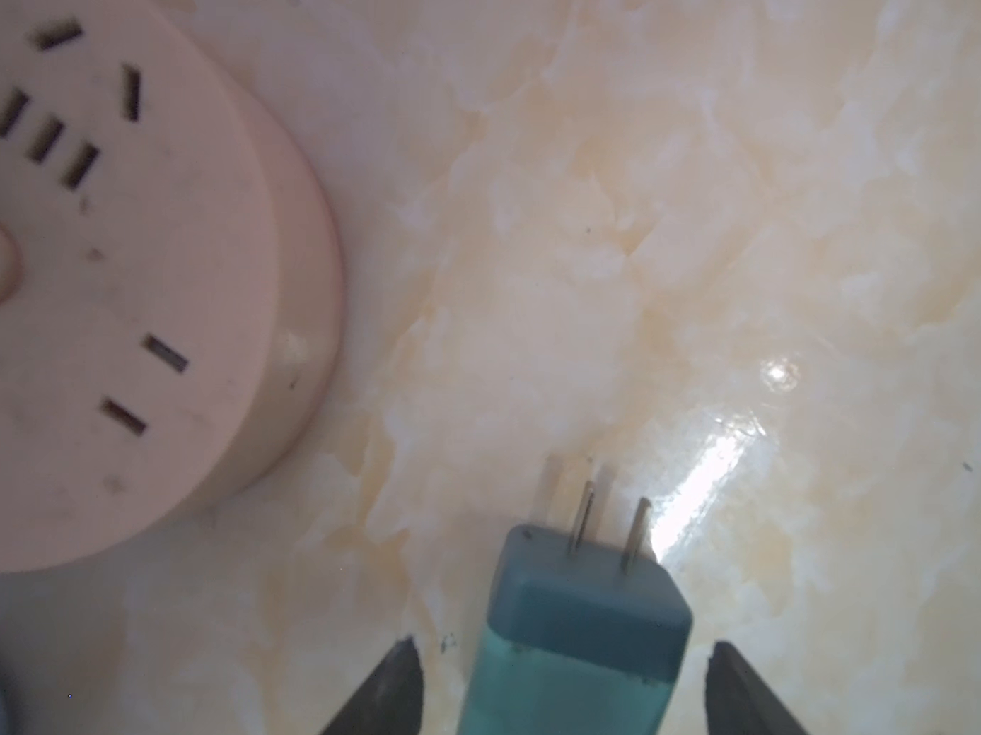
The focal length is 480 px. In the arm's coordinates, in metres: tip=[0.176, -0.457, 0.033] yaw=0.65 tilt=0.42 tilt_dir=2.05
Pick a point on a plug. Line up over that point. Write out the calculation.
Plug: at (560, 709)
Going straight down, the gripper lands at: (555, 672)
Error right in the picture ≈ 0.002 m
Error up in the picture ≈ -0.008 m
Picture right, in the arm's axes = (cos(yaw), sin(yaw)) = (cos(0.65), sin(0.65)) = (0.796, 0.605)
Picture up, in the arm's axes = (-sin(yaw), cos(yaw)) = (-0.605, 0.796)
Move = error right × picture right + error up × picture up = 0.002 × (0.796, 0.605) + (-0.008) × (-0.605, 0.796) = (0.006, -0.005) m
New position = tip + move = (0.176, -0.457) + (0.006, -0.005) = (0.182, -0.462) m
Length of the move = √(0.006² + (-0.005)²) = 0.008 m
Already lined up (within 0.02 m)? 0.008 < 0.02, so yes
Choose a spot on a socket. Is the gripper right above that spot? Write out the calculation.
Socket: at (82, 268)
Going straight down, the gripper lands at: (555, 672)
Error right in the picture ≈ -0.080 m
Error up in the picture ≈ 0.073 m
Picture right, in the arm's axes = (cos(yaw), sin(yaw)) = (cos(0.65), sin(0.65)) = (0.796, 0.605)
Picture up, in the arm's axes = (-sin(yaw), cos(yaw)) = (-0.605, 0.796)
Move = error right × picture right + error up × picture up = -0.080 × (0.796, 0.605) + 0.073 × (-0.605, 0.796) = (-0.108, 0.010) m
New position = tip + move = (0.176, -0.457) + (-0.108, 0.010) = (0.068, -0.447) m
Length of the move = √((-0.108)² + 0.010²) = 0.108 m
Lined up (within 0.02 m)? 0.108 ≥ 0.02, so no
